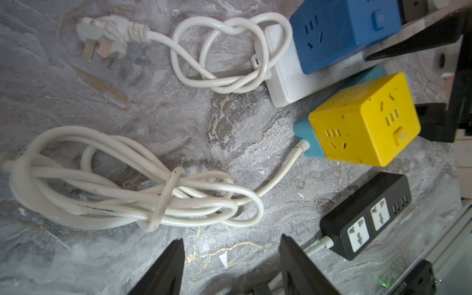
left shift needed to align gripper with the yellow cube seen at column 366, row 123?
Nope
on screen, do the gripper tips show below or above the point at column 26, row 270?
The gripper tips appear above the point at column 26, row 270 in the picture.
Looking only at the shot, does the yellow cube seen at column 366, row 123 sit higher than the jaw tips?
Yep.
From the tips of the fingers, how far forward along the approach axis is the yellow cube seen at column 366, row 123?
In the gripper's forward direction, the gap from the tips to the yellow cube seen at column 366, row 123 measures 6.8 cm.
